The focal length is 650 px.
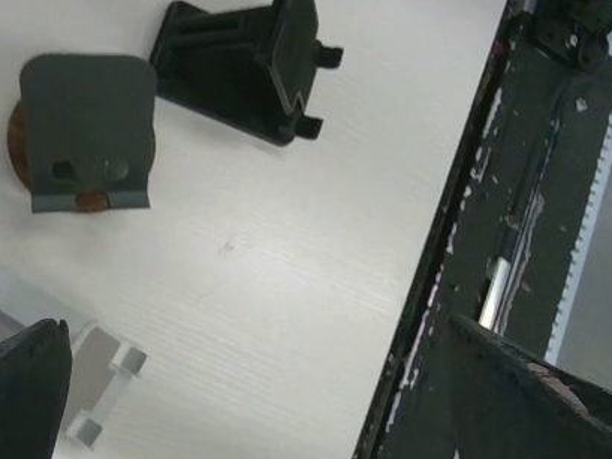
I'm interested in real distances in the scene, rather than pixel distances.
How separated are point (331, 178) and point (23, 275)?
225 mm

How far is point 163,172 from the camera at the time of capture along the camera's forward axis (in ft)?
1.426

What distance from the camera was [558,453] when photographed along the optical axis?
0.302 ft

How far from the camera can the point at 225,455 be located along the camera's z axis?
1.399 feet

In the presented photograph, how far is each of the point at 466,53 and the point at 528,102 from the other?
0.226ft

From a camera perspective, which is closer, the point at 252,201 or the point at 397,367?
the point at 252,201

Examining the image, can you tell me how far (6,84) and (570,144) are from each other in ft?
1.465

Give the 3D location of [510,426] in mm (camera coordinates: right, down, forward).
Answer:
(34, 33, 109)

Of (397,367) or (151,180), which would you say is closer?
(151,180)

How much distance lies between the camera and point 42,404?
0.125 meters

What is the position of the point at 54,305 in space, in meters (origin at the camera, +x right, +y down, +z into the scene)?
(-0.157, 0.047, 0.390)

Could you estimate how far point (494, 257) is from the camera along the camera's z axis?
0.527 m

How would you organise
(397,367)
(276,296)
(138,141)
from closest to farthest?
1. (138,141)
2. (276,296)
3. (397,367)

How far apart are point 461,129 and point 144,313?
0.954 ft

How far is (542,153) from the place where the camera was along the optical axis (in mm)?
556

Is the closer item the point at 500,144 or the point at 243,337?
the point at 243,337

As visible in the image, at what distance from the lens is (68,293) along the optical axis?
401 millimetres

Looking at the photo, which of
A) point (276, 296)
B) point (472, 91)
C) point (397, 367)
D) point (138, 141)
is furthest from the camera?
point (472, 91)

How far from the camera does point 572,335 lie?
0.544 m

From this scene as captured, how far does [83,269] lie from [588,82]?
0.452m

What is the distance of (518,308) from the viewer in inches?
20.72

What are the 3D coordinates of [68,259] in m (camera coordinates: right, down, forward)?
(-0.153, 0.019, 0.404)

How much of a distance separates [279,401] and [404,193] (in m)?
0.184
